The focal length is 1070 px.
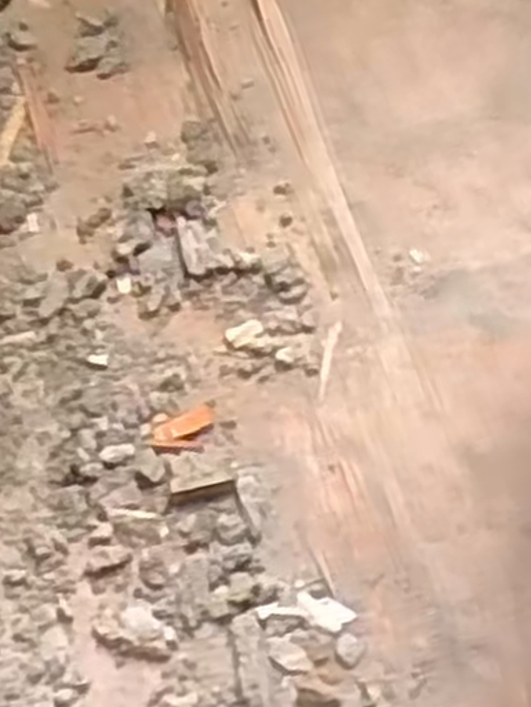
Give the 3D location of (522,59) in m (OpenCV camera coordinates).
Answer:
(0.144, -0.165, 0.580)

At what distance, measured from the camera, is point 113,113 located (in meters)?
0.599

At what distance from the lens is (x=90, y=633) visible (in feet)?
1.607

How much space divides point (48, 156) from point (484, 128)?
0.240 m

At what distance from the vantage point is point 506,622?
1.515 feet

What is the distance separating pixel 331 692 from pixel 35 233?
28.0cm

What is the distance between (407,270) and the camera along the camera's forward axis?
0.536 m

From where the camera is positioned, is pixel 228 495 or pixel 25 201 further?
pixel 25 201

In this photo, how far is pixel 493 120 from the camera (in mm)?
566

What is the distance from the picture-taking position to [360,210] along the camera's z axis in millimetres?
550

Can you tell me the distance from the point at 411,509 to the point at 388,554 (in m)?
0.023

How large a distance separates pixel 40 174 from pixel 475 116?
0.240 meters

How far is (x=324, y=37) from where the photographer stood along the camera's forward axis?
0.600m

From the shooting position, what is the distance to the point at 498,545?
47.8 cm

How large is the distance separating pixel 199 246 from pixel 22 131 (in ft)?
0.441

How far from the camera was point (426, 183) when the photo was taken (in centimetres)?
55.1

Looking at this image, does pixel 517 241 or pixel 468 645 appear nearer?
pixel 468 645

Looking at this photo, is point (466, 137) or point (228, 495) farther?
point (466, 137)

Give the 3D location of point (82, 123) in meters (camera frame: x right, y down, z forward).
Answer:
(-0.102, -0.130, 0.602)

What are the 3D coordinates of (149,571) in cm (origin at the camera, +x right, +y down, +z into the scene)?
(-5.1, 9.6, 49.3)

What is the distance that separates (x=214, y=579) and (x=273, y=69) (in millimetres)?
282
